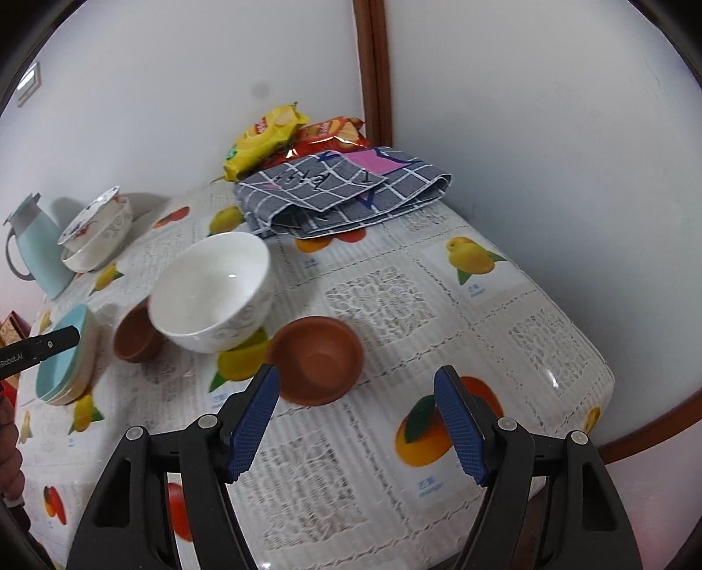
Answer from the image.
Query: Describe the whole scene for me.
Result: A table with a fruit-patterned cover stands against pale walls, holding white, brown and light blue bowls and a light blue jug. A folded checked cloth lies at the back beside yellow and red snack bags. Two dark gripper fingers reach in from the bottom of the view.
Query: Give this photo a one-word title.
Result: Tableware
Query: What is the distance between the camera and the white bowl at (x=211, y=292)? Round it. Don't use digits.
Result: Twenty-five centimetres
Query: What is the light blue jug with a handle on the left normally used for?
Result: Holding and pouring drinks
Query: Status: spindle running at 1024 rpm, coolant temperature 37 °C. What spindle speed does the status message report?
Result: The spindle speed is reported as 1024 rpm.
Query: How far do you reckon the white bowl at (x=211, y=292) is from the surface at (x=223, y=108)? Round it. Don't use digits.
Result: Forty-five centimetres
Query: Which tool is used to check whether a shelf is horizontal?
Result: A spirit level
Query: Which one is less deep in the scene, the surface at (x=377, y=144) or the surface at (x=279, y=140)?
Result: The surface at (x=279, y=140)
